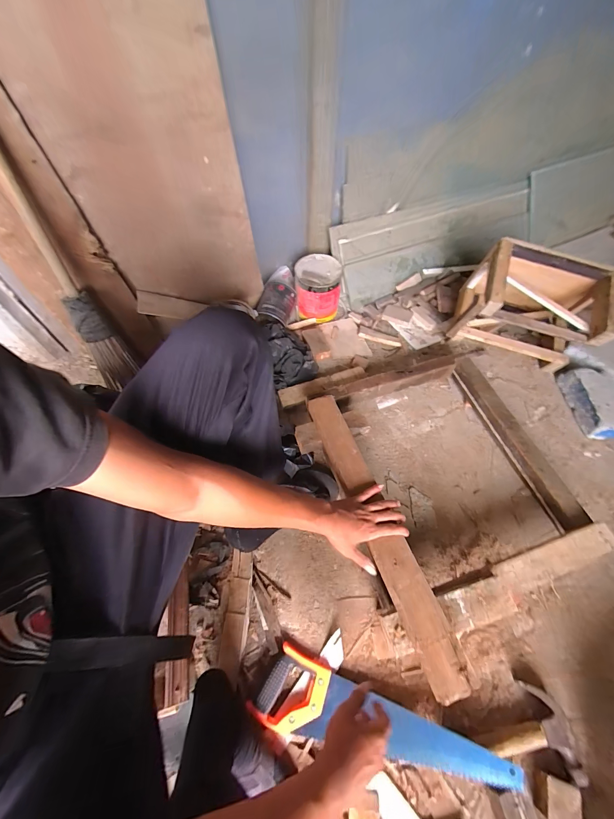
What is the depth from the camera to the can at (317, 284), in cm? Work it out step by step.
Opposite edges: (317, 253), (317, 323)
Actual size parallel to the image plane ≈ 23.3 cm
Size in pixels = 323 - 253 = 70 px
Focal length ≈ 300 px
Depth = focal length * actual size / size in pixels = 300 * 23.3 / 70 = 99.9 cm
